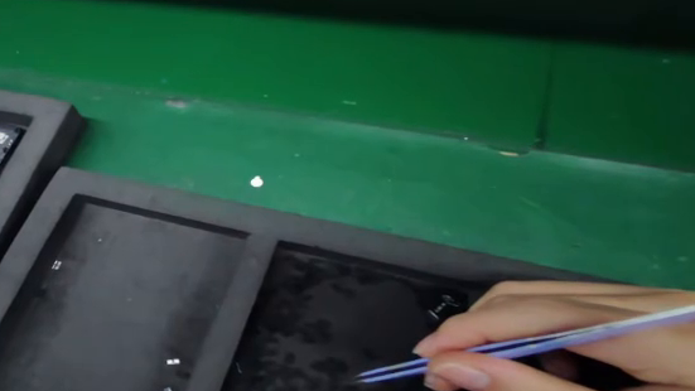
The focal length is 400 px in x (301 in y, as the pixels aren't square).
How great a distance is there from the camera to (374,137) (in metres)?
0.287

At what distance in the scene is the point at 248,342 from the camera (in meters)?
0.203

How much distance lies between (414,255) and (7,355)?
0.738 feet

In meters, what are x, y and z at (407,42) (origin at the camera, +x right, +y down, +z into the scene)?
(0.036, -0.148, 0.350)

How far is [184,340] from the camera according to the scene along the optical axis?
0.631 feet

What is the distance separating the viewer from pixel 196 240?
0.216 meters

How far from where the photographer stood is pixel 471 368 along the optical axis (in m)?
0.163

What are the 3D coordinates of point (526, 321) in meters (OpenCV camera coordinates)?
(0.054, 0.056, 0.169)

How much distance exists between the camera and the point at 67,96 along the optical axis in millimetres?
237

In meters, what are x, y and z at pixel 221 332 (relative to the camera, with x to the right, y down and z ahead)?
(-0.055, 0.086, 0.182)

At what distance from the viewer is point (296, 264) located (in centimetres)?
22.7

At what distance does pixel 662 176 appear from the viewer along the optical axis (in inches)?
12.51

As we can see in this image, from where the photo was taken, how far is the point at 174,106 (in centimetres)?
25.8

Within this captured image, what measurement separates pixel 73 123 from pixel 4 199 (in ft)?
0.260

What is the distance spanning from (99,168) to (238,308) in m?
0.146
